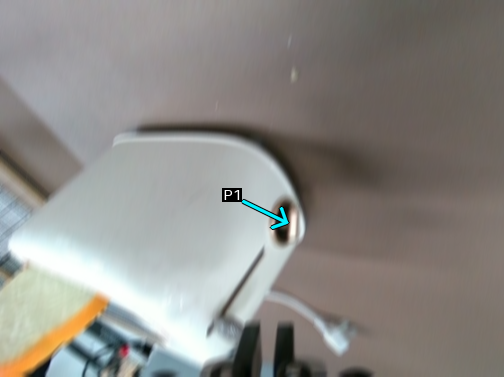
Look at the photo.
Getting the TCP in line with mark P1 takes 0.5 centimeters right and 3.0 centimeters up.
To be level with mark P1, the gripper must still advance 13.7 centimeters.
